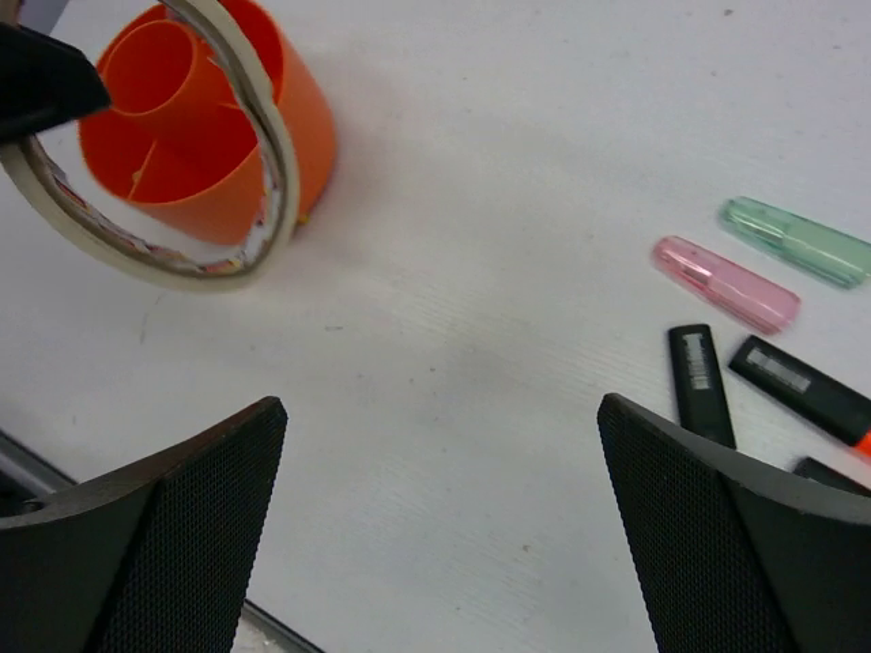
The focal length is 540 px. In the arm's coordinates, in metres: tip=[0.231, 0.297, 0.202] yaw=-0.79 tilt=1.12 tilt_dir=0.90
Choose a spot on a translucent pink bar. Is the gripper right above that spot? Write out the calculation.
Translucent pink bar: at (727, 285)
Going straight down, the gripper lands at: (521, 433)
Error right in the image ~ 0.125 m
Error up in the image ~ 0.083 m
Image right, in the arm's axes = (cos(yaw), sin(yaw)) = (cos(-0.79), sin(-0.79)) = (0.704, -0.710)
Image up, in the arm's axes = (-sin(yaw), cos(yaw)) = (0.710, 0.704)
Move = error right * image right + error up * image up = 0.125 * (0.704, -0.710) + 0.083 * (0.710, 0.704) = (0.147, -0.030) m
New position = tip + move = (0.231, 0.297) + (0.147, -0.030) = (0.378, 0.267) m
Length of the move = sqrt(0.147**2 + (-0.030)**2) = 0.150 m
Lined up (within 0.02 m)? 0.150 >= 0.02, so no
